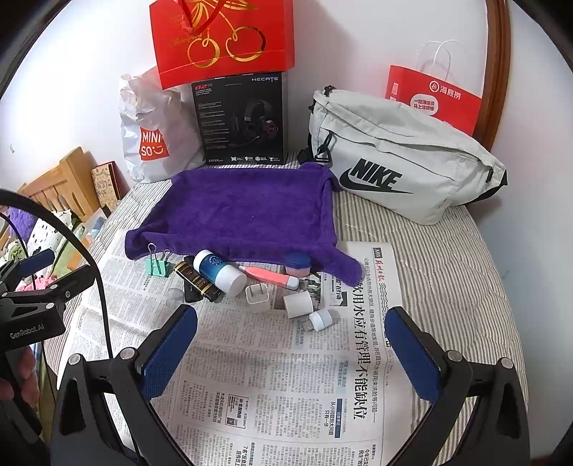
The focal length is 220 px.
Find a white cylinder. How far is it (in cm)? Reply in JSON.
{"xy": [299, 303], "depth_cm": 25.3}
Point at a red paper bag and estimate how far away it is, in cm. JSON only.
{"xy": [444, 101], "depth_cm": 32.4}
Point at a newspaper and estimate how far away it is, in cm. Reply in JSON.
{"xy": [257, 390], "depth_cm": 20.2}
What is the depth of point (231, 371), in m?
0.215
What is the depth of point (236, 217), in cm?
38.9
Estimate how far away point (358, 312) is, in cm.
26.8
